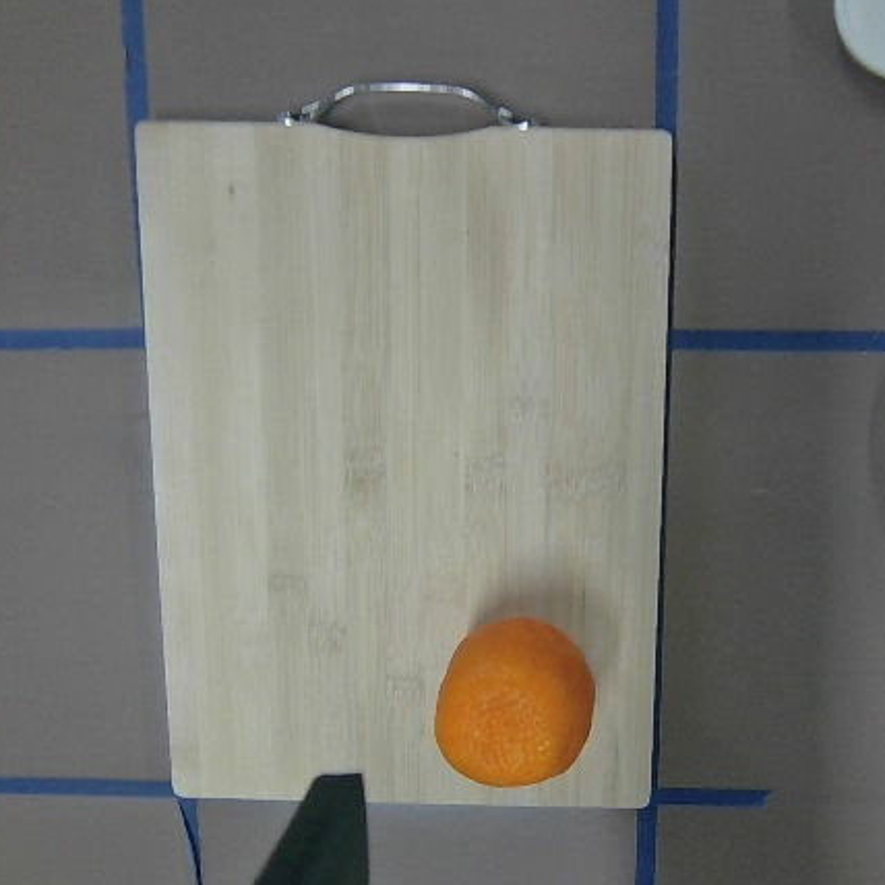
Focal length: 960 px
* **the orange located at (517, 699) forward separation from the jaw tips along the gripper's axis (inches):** 9.8
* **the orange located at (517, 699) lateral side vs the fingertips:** left
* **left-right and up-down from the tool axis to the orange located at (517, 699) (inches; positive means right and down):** [-1.5, 2.8]
